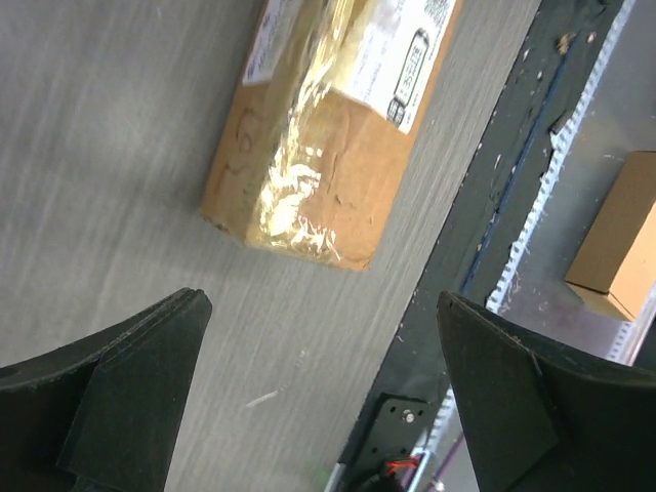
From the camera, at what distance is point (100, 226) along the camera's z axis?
20.4 cm

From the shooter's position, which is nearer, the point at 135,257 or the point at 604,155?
the point at 135,257

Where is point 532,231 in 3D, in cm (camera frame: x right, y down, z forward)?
(21.0, -1.8, 41.3)

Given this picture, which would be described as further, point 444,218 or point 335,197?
point 444,218

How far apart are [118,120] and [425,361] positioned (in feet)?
1.016

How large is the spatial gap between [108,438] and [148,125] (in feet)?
0.542

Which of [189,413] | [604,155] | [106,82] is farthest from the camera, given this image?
[604,155]

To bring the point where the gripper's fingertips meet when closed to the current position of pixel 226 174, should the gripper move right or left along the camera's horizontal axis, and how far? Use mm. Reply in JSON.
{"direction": "left", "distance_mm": 45}

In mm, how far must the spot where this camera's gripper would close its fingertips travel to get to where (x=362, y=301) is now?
169

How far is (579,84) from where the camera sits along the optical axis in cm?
39.3

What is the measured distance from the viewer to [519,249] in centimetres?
40.7

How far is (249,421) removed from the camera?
0.285 meters

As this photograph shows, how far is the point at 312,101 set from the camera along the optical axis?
0.167m

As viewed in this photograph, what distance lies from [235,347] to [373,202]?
13.8 centimetres

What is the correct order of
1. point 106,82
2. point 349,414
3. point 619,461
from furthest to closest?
point 349,414, point 106,82, point 619,461

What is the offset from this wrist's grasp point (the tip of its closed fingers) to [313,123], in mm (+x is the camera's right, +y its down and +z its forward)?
(-3, -71, 20)

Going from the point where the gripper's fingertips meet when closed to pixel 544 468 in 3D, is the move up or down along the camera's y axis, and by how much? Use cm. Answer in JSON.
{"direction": "down", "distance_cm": 2.5}

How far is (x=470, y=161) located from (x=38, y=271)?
0.311m

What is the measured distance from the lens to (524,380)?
3.35 inches

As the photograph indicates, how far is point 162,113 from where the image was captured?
206mm

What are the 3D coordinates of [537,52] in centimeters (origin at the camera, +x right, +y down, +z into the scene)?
(18.4, -17.2, 35.0)

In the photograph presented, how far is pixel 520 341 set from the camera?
92mm

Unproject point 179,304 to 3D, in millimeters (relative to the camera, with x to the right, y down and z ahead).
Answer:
(-46, 18, 124)

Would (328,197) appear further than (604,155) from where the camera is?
No

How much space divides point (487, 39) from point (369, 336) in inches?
10.03

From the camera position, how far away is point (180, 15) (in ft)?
0.654

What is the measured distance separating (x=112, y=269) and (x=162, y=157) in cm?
6.5
